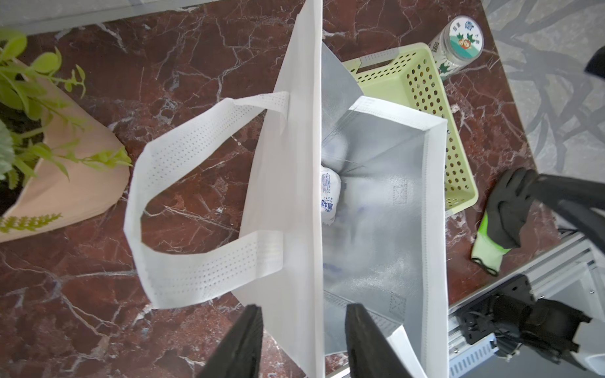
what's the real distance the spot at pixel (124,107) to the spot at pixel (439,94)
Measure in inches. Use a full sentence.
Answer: Measured point to point, the spot at pixel (124,107) and the spot at pixel (439,94) are 22.6 in apart.
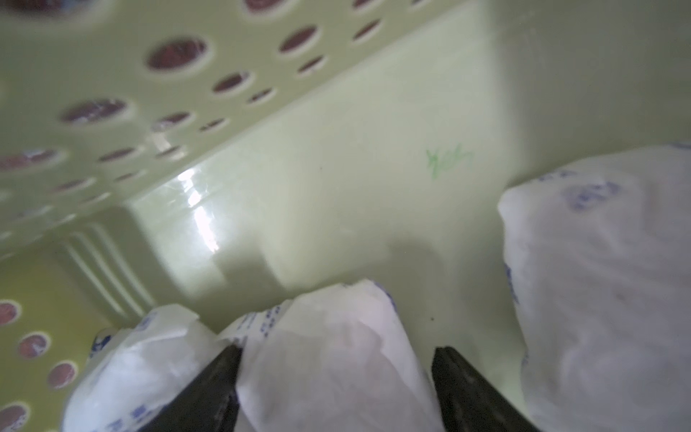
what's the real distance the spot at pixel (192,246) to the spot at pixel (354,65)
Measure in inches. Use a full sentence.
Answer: Measured point to point, the spot at pixel (192,246) and the spot at pixel (354,65) are 3.6 in apart.
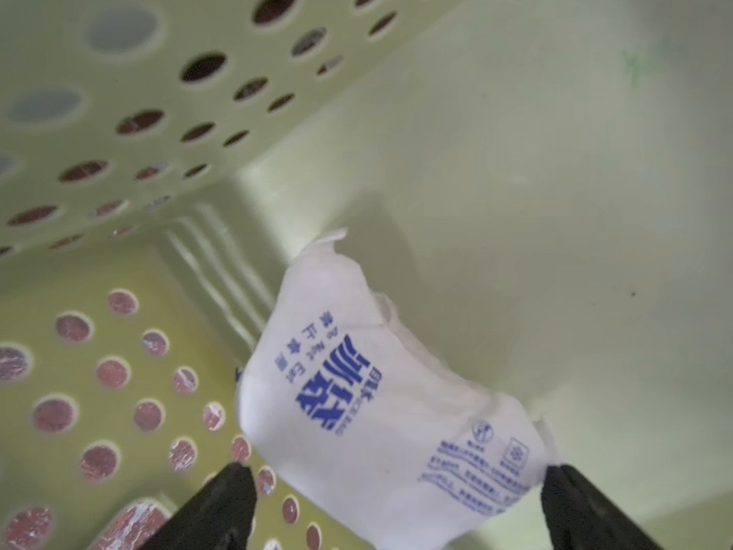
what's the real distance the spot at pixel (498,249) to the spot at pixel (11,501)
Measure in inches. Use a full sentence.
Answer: Measured point to point, the spot at pixel (498,249) and the spot at pixel (11,501) are 5.1 in apart.
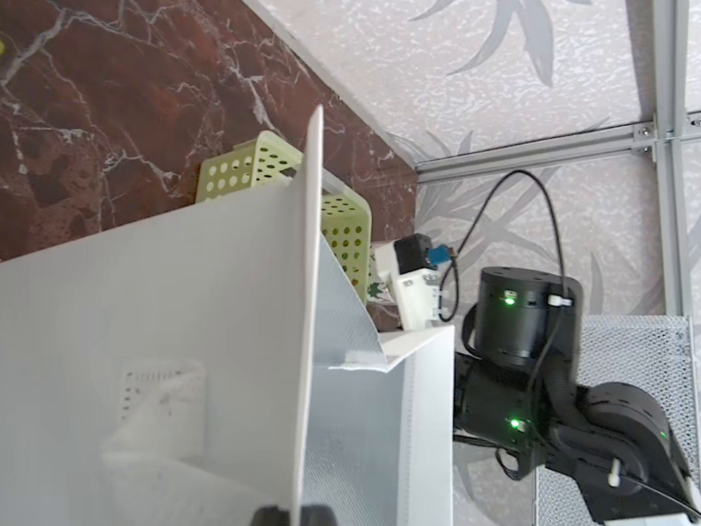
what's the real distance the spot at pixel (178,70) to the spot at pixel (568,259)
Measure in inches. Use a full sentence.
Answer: Measured point to point, the spot at pixel (178,70) and the spot at pixel (568,259) are 26.4 in apart.
